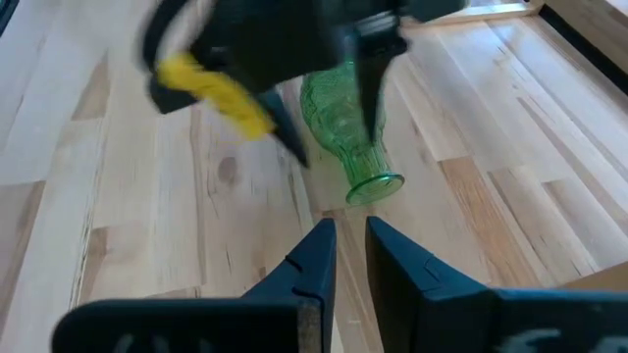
Any idea how far the surface at (14, 124) is from the surface at (76, 188)? I need it in centimeters. Answer in a sentence.

It comes to 11 cm.

Checking: how far is the surface at (227, 215) from my camera right now? I need it in centimeters. Tell me briefly.

Roughly 27 cm from the viewpoint.

Compute the depth of the surface at (395, 80) in camera coordinates. I need it in centimeters. Tell me briefly.

Looks like 38 cm.

How much distance separates the camera from the surface at (14, 124)? I need it in centimeters. Tell me briefly.

31 cm from the camera.

Find the depth of the surface at (325, 305). I need it in centimeters. Tell me briefly.

Roughly 6 cm from the viewpoint.

Depth reading at the surface at (59, 253)? I need it in centimeters. Answer in a sentence.

That's 24 cm.

